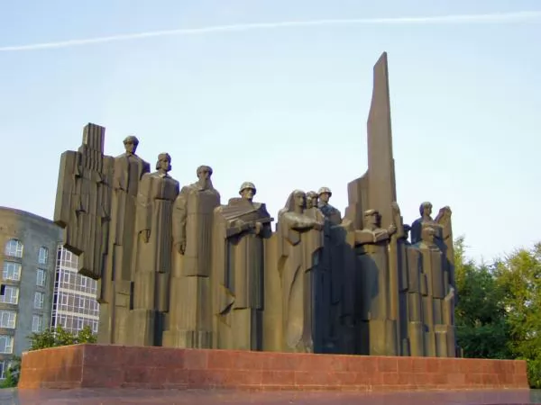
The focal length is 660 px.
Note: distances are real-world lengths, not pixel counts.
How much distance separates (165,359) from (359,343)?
497 centimetres

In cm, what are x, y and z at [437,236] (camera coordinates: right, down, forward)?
(381, 77, 1503)

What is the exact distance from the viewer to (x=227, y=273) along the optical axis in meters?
11.4

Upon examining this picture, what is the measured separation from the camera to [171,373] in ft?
30.4

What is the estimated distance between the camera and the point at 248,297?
11414 millimetres

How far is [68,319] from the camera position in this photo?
149 feet

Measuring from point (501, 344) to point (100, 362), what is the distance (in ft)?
67.8

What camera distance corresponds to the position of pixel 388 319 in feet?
42.2

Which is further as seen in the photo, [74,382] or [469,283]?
[469,283]

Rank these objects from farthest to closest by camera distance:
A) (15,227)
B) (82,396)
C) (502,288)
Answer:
(15,227)
(502,288)
(82,396)

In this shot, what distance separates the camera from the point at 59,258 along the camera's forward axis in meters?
45.8

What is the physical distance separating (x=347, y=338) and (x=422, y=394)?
2657 mm

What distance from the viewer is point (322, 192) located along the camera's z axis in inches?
541

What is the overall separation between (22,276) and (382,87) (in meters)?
32.7

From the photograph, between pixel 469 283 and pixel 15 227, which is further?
pixel 15 227

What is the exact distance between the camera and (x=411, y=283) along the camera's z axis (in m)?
13.7

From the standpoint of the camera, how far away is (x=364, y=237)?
13.2 metres

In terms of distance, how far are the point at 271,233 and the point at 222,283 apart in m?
1.35

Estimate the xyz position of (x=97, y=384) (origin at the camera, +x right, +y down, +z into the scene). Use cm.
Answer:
(-225, 238, 858)

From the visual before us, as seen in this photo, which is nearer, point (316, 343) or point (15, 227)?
point (316, 343)

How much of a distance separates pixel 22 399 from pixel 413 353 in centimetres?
817

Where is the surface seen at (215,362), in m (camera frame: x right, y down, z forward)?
(-0.81, 2.34, 9.64)

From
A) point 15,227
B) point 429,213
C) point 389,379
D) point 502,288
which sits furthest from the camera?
point 15,227
